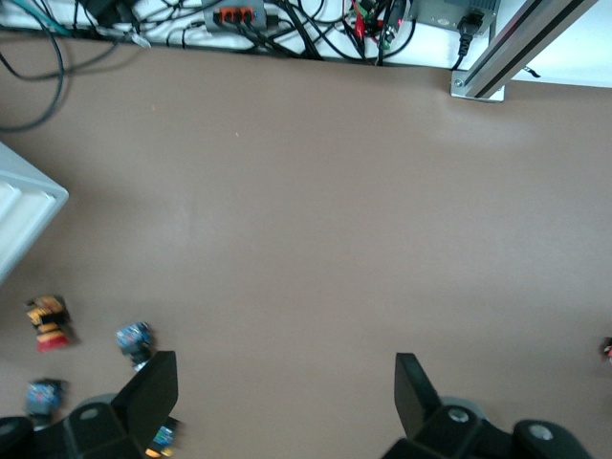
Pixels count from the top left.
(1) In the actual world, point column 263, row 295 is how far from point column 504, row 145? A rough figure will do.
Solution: Somewhere around 43 centimeters.
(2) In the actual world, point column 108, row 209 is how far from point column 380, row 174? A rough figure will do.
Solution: Somewhere around 42 centimeters.
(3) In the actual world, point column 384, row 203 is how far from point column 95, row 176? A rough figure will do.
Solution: Somewhere around 45 centimeters.
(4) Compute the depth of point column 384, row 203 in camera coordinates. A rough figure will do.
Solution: That's 56 centimeters.
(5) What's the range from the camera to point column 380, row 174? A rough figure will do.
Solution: The depth is 56 centimeters.
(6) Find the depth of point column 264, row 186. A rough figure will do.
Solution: It's roughly 56 centimeters from the lens.
